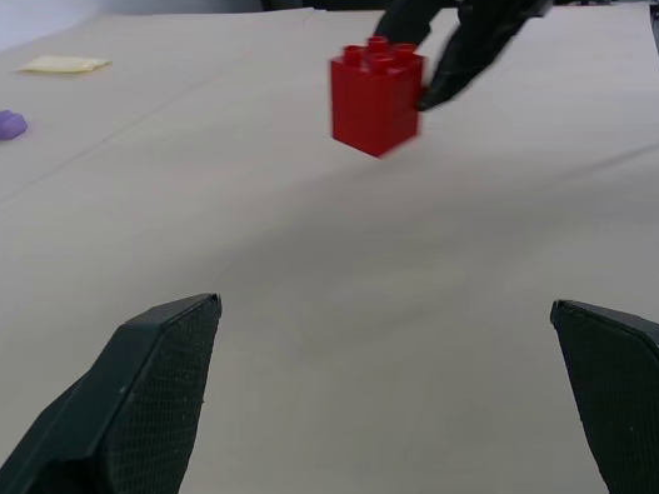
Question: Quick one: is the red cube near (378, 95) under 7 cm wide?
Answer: yes

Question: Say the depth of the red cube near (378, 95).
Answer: around 23.5 cm

